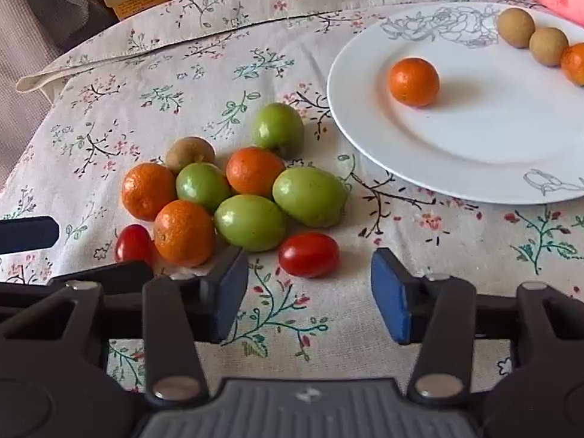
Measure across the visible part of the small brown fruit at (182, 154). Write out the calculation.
Physical span ≈ 2.8 cm
Edges: (165, 160), (211, 146)
Apparent span = √((211 - 165)² + (160 - 146)²) = 48 px
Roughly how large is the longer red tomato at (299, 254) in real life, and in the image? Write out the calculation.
Physical span ≈ 2.7 cm
Edges: (278, 254), (339, 254)
Apparent span = 339 - 278 = 61 px
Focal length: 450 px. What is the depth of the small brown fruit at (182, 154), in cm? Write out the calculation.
Distance from the camera = focal length × physical span / apparent span = 450 × 2.8 / 48 = 26.2 cm
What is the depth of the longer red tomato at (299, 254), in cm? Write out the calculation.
Distance from the camera = focal length × physical span / apparent span = 450 × 2.7 / 61 = 19.9 cm
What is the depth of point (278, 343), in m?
0.177
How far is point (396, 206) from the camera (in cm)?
21.2
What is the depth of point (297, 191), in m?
0.206
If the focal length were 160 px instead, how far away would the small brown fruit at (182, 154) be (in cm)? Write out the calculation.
Distance from the camera = focal length × physical span / apparent span = 160 × 2.8 / 48 = 9.3 cm
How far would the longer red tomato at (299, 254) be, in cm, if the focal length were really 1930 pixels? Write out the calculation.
Distance from the camera = focal length × physical span / apparent span = 1930 × 2.7 / 61 = 85.4 cm
